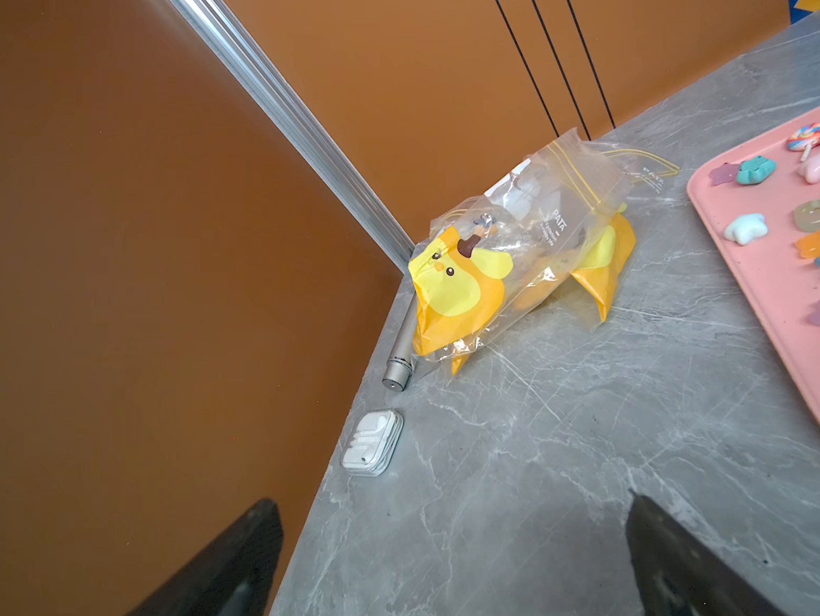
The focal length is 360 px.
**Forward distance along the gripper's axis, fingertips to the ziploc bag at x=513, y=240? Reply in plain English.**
That'd be 24.3 cm.

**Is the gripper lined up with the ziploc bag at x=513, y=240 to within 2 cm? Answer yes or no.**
no

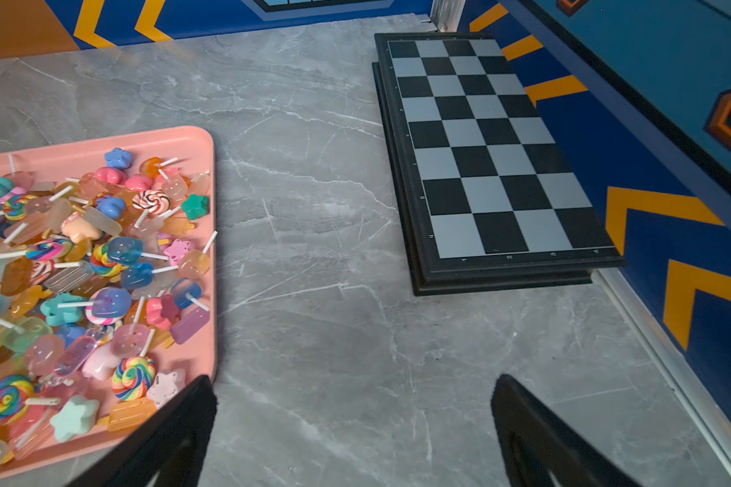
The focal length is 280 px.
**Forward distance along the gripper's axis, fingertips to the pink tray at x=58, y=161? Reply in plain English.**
That'd be 23.0 cm.

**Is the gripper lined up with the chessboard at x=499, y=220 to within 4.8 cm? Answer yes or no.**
no

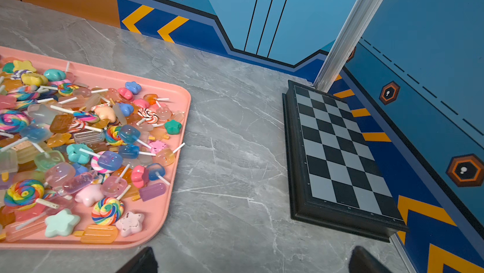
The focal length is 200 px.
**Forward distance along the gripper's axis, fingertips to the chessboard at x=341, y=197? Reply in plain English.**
That'd be 14.9 cm.

